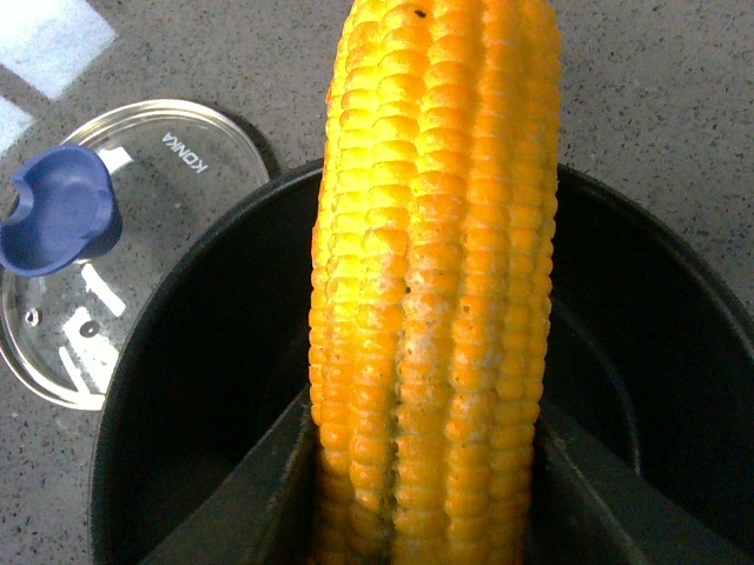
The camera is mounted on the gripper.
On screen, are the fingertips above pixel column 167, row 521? yes
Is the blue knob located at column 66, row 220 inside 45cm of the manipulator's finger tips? yes
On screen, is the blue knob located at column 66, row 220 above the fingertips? yes
